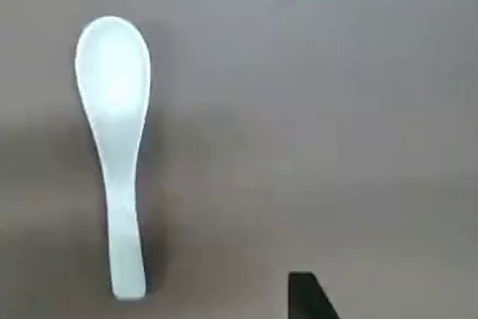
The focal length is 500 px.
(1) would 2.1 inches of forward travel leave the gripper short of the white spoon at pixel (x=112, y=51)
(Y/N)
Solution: Y.
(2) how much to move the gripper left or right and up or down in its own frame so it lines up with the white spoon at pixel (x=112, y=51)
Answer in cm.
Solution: left: 2.2, up: 6.8
